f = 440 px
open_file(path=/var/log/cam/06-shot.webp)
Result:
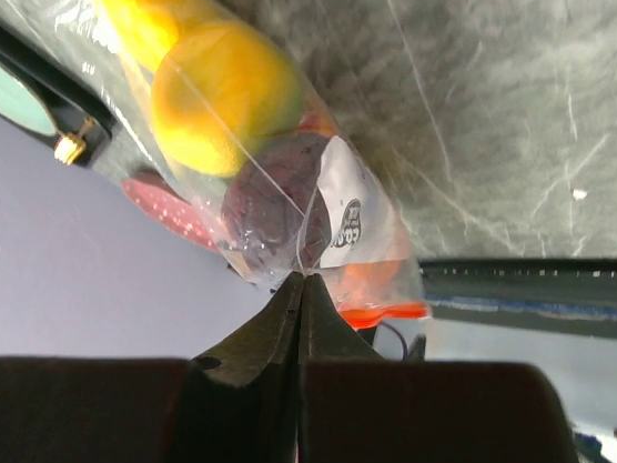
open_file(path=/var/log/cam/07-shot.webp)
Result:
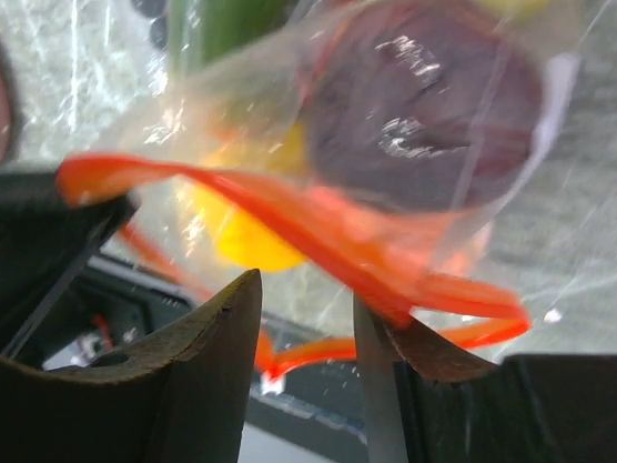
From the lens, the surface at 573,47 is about 185 mm away.
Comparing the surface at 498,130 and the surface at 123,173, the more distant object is the surface at 498,130.
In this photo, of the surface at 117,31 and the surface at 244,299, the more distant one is the surface at 117,31.
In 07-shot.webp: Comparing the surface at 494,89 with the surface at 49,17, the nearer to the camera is the surface at 494,89.
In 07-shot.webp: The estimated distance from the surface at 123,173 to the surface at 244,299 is 50 mm.
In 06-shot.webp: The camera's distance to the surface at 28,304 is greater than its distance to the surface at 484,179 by 403 mm.
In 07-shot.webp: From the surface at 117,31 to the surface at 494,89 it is 244 mm.
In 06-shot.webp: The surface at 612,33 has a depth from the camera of 172 mm.
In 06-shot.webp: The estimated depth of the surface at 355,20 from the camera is 226 mm.
